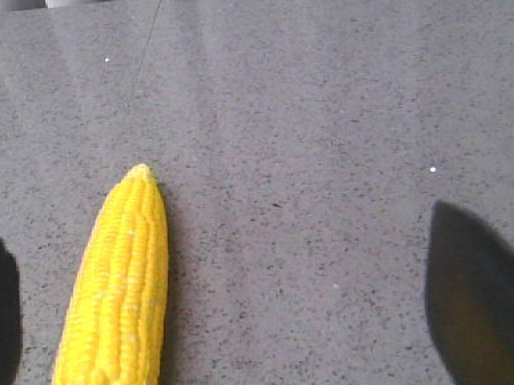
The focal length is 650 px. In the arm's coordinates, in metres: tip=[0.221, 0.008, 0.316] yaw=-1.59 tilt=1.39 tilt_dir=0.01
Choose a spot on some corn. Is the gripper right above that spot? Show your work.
Corn: at (107, 361)
Where the gripper would land: below the picture
Gap right in the picture ≈ -0.080 m
Gap up in the picture ≈ 0.106 m
Picture right, in the arm's axes = (cos(yaw), sin(yaw)) = (cos(-1.59), sin(-1.59)) = (-0.019, -1.000)
Picture up, in the arm's axes = (-sin(yaw), cos(yaw)) = (1.000, -0.019)
Move = gap right × picture right + gap up × picture up = -0.080 × (-0.019, -1.000) + 0.106 × (1.000, -0.019) = (0.108, 0.078) m
Goal = tip + move = (0.221, 0.008) + (0.108, 0.078) = (0.329, 0.086) m
Length of the move = √(0.108² + 0.078²) = 0.133 m
Lined up (within 0.02 m)? 0.133 ≥ 0.02, so no
